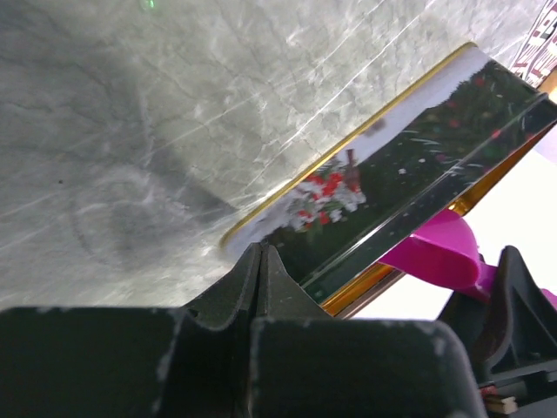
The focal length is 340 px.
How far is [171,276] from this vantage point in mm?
173

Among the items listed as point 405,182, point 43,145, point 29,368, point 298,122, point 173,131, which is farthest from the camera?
point 405,182

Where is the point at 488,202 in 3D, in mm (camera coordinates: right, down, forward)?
(553, -23, 883)

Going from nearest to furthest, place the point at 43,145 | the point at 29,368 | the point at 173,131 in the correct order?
the point at 29,368
the point at 43,145
the point at 173,131

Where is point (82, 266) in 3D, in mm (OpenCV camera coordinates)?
(-70, 20, 121)

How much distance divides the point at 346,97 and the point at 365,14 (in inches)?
1.40

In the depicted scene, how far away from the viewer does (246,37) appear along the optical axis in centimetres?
8.8

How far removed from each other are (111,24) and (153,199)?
6.1 cm

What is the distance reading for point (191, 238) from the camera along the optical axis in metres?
0.154

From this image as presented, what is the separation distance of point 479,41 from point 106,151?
18.7 cm

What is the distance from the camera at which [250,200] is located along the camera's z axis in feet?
0.525

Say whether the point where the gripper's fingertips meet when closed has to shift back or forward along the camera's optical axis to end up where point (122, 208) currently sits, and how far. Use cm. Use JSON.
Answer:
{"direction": "back", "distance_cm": 3.9}

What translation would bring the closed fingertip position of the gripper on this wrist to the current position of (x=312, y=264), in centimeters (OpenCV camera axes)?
(2.2, 0.6, 0.4)

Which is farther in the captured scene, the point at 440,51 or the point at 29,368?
the point at 440,51

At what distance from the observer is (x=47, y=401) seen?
0.029m

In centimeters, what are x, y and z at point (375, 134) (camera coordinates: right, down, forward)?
(4.8, -3.7, 16.4)

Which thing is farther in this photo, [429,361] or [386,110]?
[386,110]

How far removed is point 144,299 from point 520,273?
0.810ft

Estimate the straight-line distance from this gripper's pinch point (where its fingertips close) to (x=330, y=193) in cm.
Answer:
4.2

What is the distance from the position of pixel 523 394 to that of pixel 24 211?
0.816 feet

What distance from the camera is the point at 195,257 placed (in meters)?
0.171

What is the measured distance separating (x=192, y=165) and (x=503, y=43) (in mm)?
196

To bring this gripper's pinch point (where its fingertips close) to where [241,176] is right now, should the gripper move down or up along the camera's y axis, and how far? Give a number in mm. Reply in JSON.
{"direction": "up", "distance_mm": 32}

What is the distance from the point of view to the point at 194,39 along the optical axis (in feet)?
0.262

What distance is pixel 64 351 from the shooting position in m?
0.031

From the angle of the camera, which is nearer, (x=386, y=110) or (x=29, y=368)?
(x=29, y=368)

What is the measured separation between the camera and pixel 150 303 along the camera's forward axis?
183 millimetres
